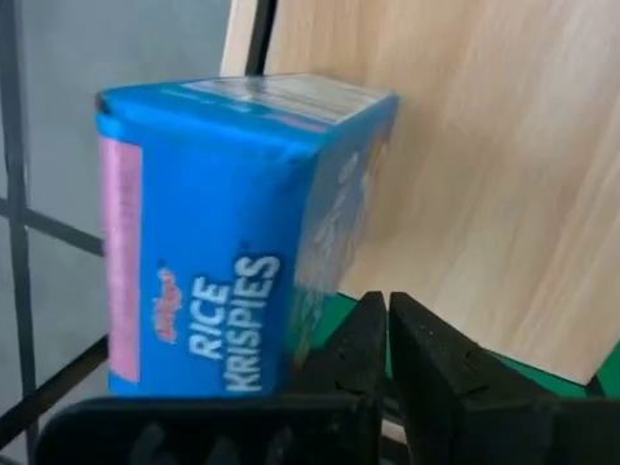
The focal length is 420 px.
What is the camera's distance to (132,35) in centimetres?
112.5

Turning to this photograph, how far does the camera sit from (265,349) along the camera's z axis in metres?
0.085

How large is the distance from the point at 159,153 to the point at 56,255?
5.441ft

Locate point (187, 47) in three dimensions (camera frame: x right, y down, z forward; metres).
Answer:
(-0.305, -0.469, 1.090)

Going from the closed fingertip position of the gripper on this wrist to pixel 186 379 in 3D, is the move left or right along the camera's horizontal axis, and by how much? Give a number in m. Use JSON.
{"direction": "left", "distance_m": 0.046}

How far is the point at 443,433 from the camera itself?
0.062m

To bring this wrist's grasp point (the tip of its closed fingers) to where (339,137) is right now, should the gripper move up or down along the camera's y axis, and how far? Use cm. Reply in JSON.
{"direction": "up", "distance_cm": 3.9}

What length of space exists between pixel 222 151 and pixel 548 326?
0.184 meters

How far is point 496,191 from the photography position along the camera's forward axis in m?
0.175

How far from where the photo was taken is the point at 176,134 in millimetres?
71

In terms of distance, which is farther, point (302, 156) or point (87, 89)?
point (87, 89)

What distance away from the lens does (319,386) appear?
0.060m

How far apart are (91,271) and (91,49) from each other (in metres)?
0.712

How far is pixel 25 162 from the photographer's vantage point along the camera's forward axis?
1.392 m

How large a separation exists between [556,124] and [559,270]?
6.5 cm

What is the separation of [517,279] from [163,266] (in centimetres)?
16.3

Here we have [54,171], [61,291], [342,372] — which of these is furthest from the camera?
[61,291]

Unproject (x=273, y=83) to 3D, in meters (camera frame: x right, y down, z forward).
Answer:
(-0.010, -0.044, 0.125)

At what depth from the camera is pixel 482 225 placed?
7.15 inches

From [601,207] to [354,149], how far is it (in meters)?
0.125

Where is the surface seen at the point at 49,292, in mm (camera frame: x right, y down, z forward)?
(-929, 217, 1582)

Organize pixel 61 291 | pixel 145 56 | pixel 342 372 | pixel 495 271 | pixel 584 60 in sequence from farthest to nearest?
pixel 61 291, pixel 145 56, pixel 495 271, pixel 584 60, pixel 342 372

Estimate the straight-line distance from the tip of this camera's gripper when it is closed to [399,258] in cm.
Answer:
9.5

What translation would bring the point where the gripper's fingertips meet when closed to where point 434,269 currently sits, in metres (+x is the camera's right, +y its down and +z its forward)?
(0.040, -0.003, 0.088)

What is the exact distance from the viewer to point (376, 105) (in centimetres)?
13.0

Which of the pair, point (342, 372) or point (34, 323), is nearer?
point (342, 372)
